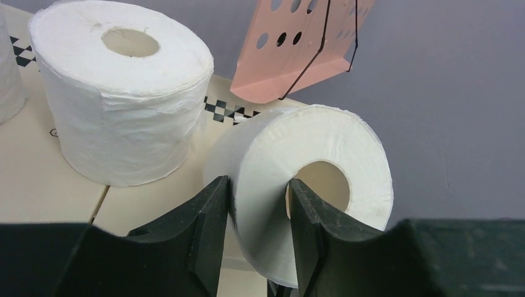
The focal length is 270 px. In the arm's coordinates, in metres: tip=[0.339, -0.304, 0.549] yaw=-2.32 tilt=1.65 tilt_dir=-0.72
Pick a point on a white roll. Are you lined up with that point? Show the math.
White roll: pixel (126, 62)
Where the gripper would land if it went straight down: (256, 182)
Offset right in the picture: about -0.092 m
Offset up in the picture: about 0.068 m
Picture right, in the arm's axes = (cos(yaw), sin(yaw)) = (cos(-2.32), sin(-2.32)) = (-0.681, -0.732)
Picture up, in the arm's axes = (-sin(yaw), cos(yaw)) = (0.732, -0.681)
Move = offset right * picture right + offset up * picture up = -0.092 * (-0.681, -0.732) + 0.068 * (0.732, -0.681) = (0.112, 0.021) m
Target = tip + move = (0.339, -0.304) + (0.112, 0.021) = (0.451, -0.283) m
Distance to move = sqrt(0.112^2 + 0.021^2) = 0.114 m
Lined up (within 0.02 m)? 0.114 >= 0.02, so no
